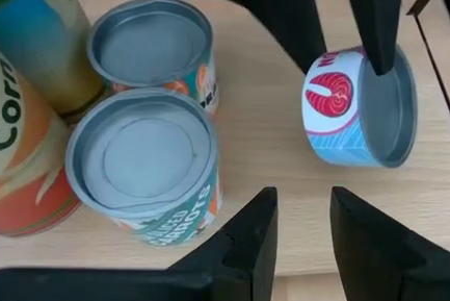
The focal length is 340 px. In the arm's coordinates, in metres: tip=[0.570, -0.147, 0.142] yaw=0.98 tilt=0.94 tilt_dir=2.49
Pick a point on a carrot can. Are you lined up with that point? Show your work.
Carrot can: at (144, 170)
Spot straight below the gripper: (277, 267)
Offset right in the image: about -0.064 m
Offset up in the image: about 0.028 m
Image right, in the arm's axes = (cos(yaw), sin(yaw)) = (cos(0.98), sin(0.98)) = (0.557, 0.830)
Image up, in the arm's axes = (-sin(yaw), cos(yaw)) = (-0.830, 0.557)
Move = offset right * image right + offset up * image up = -0.064 * (0.557, 0.830) + 0.028 * (-0.830, 0.557) = (-0.059, -0.038) m
Target = tip + move = (0.570, -0.147) + (-0.059, -0.038) = (0.511, -0.185) m
Length of the move = sqrt((-0.059)^2 + (-0.038)^2) = 0.070 m
Lined up (within 0.02 m)? 0.070 >= 0.02, so no
